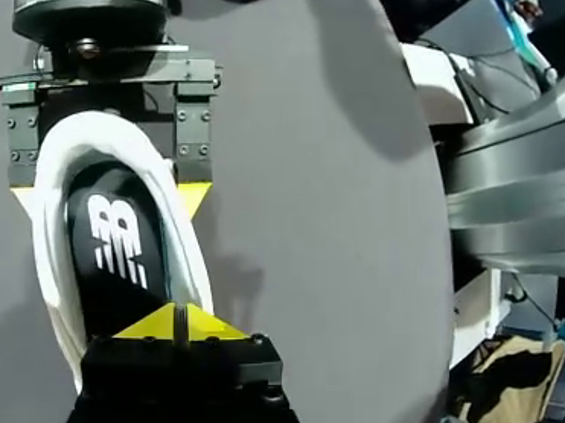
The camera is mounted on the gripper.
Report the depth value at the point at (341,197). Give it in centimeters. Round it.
29 cm
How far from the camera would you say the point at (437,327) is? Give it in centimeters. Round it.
35 cm
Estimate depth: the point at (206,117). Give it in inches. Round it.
7 in
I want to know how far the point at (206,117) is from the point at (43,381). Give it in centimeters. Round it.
23 cm
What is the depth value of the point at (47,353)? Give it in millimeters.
177 mm
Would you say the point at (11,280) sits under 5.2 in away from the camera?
no
